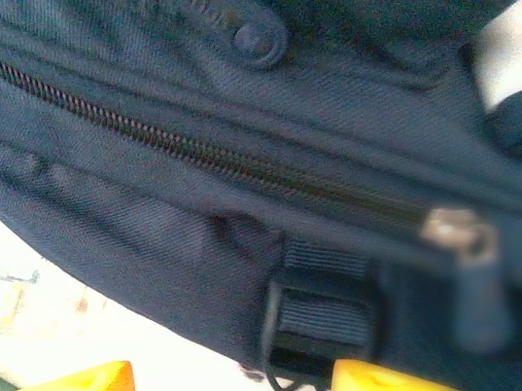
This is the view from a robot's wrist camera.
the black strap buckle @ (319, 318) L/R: right
